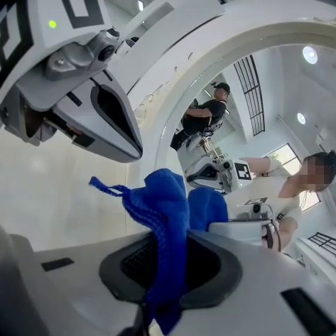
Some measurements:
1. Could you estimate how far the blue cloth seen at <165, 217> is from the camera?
Depth: 8.5 centimetres.
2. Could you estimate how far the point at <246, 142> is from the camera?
Depth: 511.1 centimetres.
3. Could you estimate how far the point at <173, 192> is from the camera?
Depth: 9.0 centimetres.
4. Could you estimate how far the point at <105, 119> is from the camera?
Depth: 8.5 centimetres.
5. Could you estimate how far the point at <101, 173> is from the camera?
Depth: 23.8 centimetres.
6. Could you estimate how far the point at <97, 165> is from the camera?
Depth: 24.0 centimetres.
